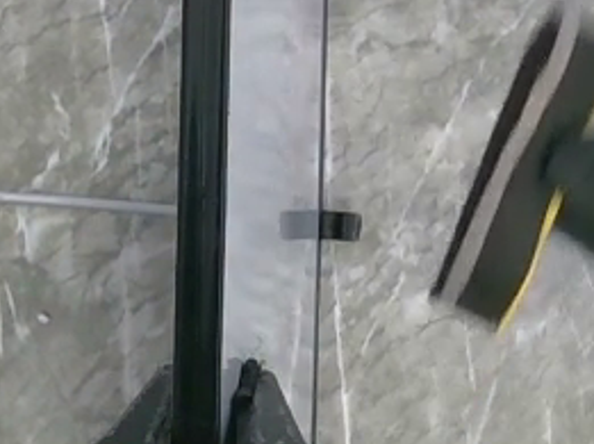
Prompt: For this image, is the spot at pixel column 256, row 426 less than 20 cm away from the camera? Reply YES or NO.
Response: YES

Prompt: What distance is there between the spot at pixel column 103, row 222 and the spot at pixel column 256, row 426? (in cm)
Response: 27.9 cm

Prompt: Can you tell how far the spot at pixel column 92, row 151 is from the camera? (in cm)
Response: 37.7 cm

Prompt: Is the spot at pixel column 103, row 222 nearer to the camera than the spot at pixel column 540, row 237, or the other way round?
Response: the spot at pixel column 540, row 237

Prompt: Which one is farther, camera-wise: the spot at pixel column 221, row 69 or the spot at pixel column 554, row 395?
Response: the spot at pixel column 554, row 395

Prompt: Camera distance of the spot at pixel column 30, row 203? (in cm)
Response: 36.4 cm

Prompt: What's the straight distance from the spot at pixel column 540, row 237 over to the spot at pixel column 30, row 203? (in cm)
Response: 22.9 cm

